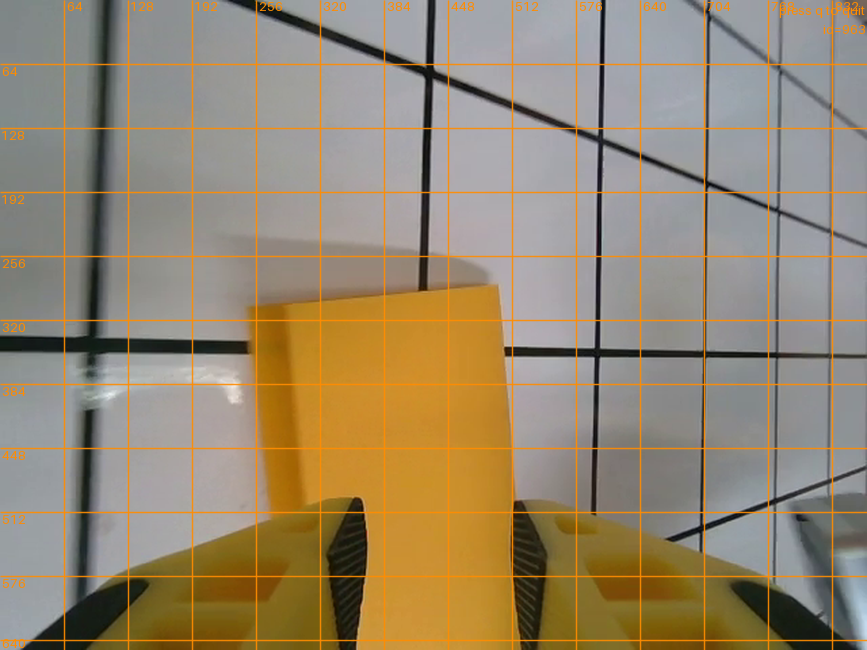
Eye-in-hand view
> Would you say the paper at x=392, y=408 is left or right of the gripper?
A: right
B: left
B
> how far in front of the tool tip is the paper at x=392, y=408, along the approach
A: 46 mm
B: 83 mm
B
